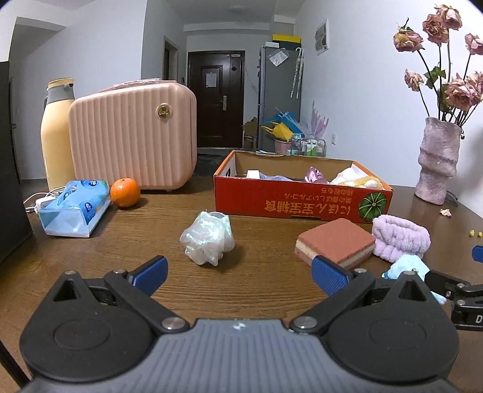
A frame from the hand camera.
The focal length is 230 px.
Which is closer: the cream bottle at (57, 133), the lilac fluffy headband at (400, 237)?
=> lilac fluffy headband
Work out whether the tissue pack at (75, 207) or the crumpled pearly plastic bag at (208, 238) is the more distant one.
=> tissue pack
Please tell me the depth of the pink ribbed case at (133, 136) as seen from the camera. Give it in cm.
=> 42.3
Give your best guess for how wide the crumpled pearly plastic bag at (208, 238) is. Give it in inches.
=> 2.7
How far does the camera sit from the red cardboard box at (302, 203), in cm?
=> 37.8
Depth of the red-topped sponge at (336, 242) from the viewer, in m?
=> 0.271
